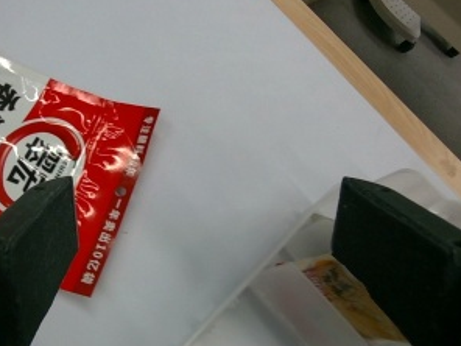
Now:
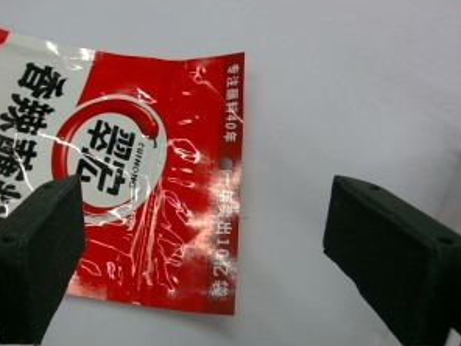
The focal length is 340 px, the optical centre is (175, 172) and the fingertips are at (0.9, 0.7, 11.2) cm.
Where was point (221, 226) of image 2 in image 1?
[103, 236]
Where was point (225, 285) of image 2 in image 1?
[91, 277]
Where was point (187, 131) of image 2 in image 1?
[101, 160]
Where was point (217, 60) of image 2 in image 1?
[139, 109]
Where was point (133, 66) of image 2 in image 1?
[75, 98]
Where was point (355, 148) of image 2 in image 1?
[225, 198]
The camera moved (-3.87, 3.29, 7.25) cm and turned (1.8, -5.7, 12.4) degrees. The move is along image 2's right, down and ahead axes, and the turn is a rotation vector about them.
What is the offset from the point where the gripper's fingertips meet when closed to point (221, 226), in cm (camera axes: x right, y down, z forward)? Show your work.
Match in image 1: (103, 236)
Lens distortion: small
With the camera's turn undone = (103, 236) rotated by (-1.8, 5.7, -12.4) degrees = (153, 256)
Disparity in x = 153 - 221 = -68 px
Pixels from centre = 153 - 175 = -22 px
Depth = (focal length * move right - pixels from centre * move ahead) / disparity = (340 * (-3.87) - (-22) * 7.25) / (-68) = (-1315.8 - (-159.5)) / (-68) = -1156.3 / (-68) = 17.0 cm
Right of the camera = (x - centre x) * depth / focal length = (221 - 175) * 17.0 / 340 = 2.3 cm
Down from the camera = (y - centre y) * depth / focal length = (226 - 172) * 17.0 / 340 = 2.7 cm
Offset = (right, down, depth) - fingertips = (2.3, 2.7, 17.0) - (0.9, 0.7, 11.2) = (1.4, 2.0, 5.8) cm
Between the fingers? no
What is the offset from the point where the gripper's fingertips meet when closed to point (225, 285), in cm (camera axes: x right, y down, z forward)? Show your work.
Match in image 1: (91, 277)
Lens distortion: small
With the camera's turn undone = (91, 277) rotated by (-1.8, 5.7, -12.4) degrees = (150, 299)
Disparity in x = 150 - 225 = -75 px
Pixels from centre = 150 - 175 = -25 px
Depth = (focal length * move right - pixels from centre * move ahead) / disparity = (340 * (-3.87) - (-25) * 7.25) / (-75) = (-1315.8 - (-181.25)) / (-75) = -1134.55 / (-75) = 15.1 cm
Right of the camera = (x - centre x) * depth / focal length = (225 - 175) * 15.1 / 340 = 2.2 cm
Down from the camera = (y - centre y) * depth / focal length = (285 - 172) * 15.1 / 340 = 5.0 cm
Offset = (right, down, depth) - fingertips = (2.2, 5.0, 15.1) - (0.9, 0.7, 11.2) = (1.3, 4.3, 3.9) cm
Between the fingers? no
